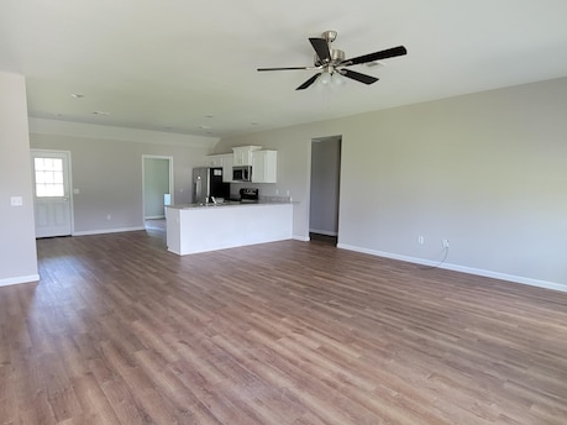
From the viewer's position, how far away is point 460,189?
5.17m

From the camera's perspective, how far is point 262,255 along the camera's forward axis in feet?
19.4

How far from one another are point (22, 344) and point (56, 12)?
2.70m

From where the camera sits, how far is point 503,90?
15.4ft

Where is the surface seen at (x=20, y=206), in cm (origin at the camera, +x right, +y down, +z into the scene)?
(-342, -7, 377)

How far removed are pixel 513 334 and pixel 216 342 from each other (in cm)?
271

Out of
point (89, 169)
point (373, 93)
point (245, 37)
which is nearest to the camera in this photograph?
point (245, 37)

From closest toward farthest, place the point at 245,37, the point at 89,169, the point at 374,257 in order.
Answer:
the point at 245,37 < the point at 374,257 < the point at 89,169

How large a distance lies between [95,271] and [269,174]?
14.8 ft

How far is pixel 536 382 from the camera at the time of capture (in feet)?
8.00

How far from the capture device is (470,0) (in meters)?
2.45

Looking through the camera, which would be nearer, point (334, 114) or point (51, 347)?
point (51, 347)

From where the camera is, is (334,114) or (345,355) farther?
(334,114)

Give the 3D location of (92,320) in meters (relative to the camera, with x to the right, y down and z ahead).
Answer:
(-1.89, 1.06, 2.94)

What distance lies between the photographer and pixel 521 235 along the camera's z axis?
4687mm

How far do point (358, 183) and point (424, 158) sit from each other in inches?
49.8

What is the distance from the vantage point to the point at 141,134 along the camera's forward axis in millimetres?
7884

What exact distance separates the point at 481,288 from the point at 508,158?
183cm

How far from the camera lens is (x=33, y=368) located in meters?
2.14

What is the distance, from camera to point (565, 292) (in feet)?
14.5

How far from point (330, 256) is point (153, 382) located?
4.27m

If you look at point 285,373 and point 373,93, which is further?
point 373,93

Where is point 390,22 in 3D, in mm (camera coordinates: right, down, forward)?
(870, -1577, 2735)
